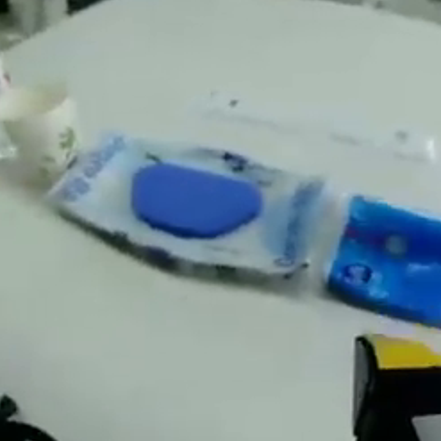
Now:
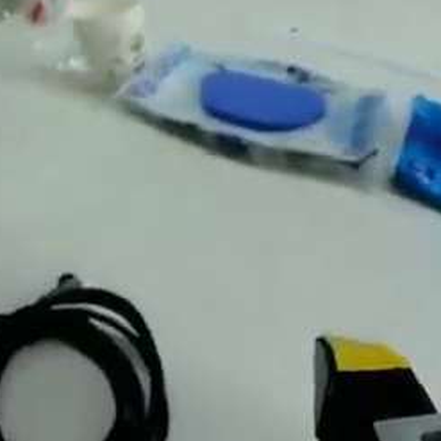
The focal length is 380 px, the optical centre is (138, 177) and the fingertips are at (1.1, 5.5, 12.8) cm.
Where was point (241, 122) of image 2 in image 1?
[172, 229]
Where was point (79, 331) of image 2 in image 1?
out of view
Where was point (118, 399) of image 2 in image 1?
out of view
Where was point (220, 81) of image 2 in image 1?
[152, 178]
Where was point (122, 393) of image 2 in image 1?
out of view
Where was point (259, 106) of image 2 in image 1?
[191, 207]
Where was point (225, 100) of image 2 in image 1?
[156, 204]
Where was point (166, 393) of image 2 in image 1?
out of view
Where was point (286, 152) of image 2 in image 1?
[215, 266]
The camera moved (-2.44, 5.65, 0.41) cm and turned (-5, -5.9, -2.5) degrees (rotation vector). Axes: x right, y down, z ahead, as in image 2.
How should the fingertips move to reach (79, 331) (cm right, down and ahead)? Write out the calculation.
In image 1: out of view, so can't triangulate
Depth ≈ 17.4 cm
Right of the camera ≈ -2.9 cm
Down from the camera ≈ 7.6 cm
Offset = (right, down, depth) - fingertips = (-2.9, 7.6, 17.4) - (1.1, 5.5, 12.8) = (-4.0, 2.1, 4.6) cm
Between the fingers? no
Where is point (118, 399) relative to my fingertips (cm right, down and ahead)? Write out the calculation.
In image 1: out of view, so can't triangulate
Depth ≈ 15.0 cm
Right of the camera ≈ -0.9 cm
Down from the camera ≈ 10.0 cm
Offset = (right, down, depth) - fingertips = (-0.9, 10.0, 15.0) - (1.1, 5.5, 12.8) = (-2.0, 4.5, 2.2) cm
Between the fingers? no
